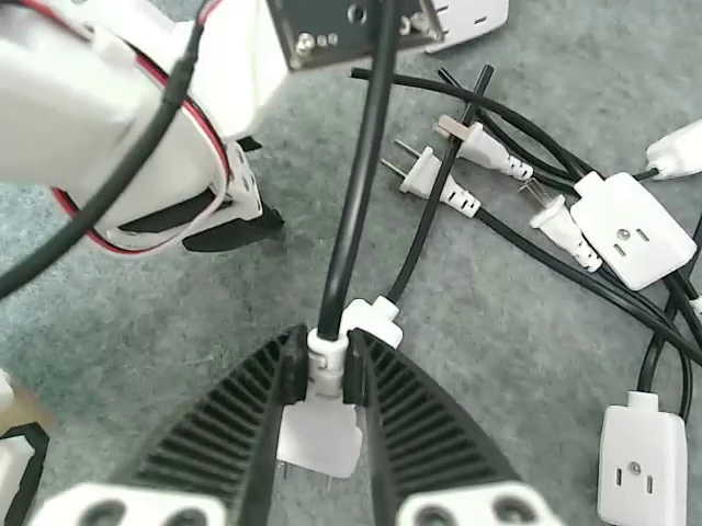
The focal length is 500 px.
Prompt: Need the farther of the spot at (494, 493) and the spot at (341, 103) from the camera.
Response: the spot at (341, 103)

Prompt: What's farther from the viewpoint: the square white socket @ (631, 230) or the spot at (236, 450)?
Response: It's the square white socket @ (631, 230).

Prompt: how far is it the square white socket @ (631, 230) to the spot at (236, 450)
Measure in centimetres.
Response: approx 19.9 centimeters

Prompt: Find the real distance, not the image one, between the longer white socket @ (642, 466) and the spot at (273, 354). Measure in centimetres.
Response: They're about 17.5 centimeters apart.

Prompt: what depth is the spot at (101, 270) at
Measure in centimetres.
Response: The spot at (101, 270) sits about 22.6 centimeters away.

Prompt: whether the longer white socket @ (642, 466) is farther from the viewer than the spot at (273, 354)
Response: yes

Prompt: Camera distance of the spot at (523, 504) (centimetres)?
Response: 7.5 centimeters or so.

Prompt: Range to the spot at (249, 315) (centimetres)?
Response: Roughly 22.7 centimeters from the viewpoint.

